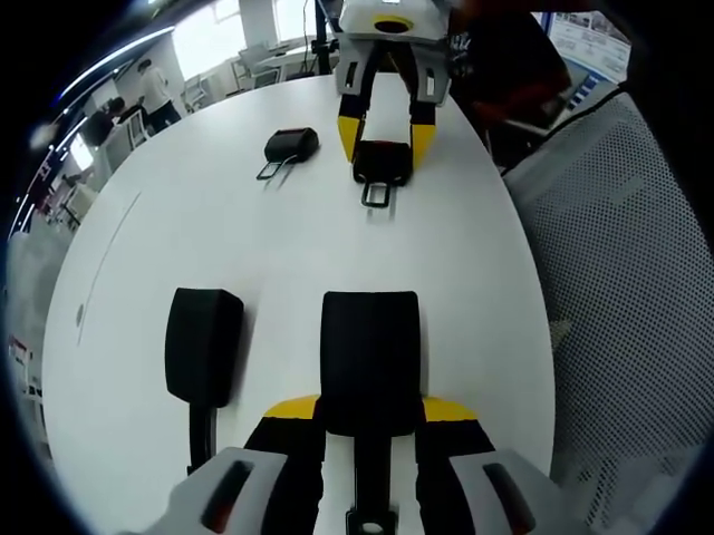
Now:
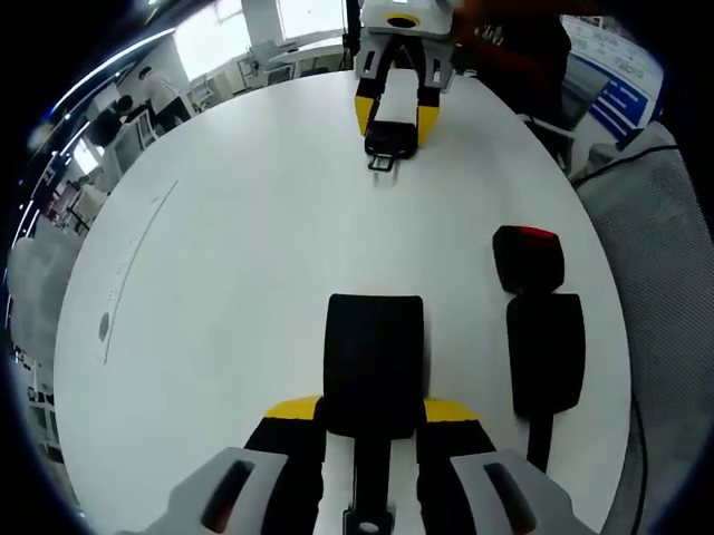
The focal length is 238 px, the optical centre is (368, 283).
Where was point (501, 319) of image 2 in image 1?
hidden
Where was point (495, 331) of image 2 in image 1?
hidden
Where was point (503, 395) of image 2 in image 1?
hidden
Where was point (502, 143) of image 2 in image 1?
hidden
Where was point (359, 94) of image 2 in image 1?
moved
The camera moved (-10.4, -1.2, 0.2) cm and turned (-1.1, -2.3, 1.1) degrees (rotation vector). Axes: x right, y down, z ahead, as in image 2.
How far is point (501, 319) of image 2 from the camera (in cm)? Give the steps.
In image 1: hidden, so can't triangulate
Depth by eye ≈ 14.1 cm
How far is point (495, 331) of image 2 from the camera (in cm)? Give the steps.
In image 1: hidden, so can't triangulate
Depth by eye ≈ 13.8 cm
